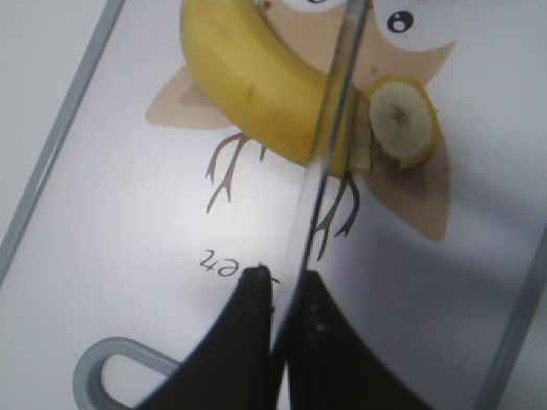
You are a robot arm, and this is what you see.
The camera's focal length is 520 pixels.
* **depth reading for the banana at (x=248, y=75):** 0.182 m
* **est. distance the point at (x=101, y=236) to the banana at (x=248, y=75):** 0.093 m
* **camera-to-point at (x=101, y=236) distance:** 0.217 m
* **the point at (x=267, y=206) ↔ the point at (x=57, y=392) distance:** 0.117 m
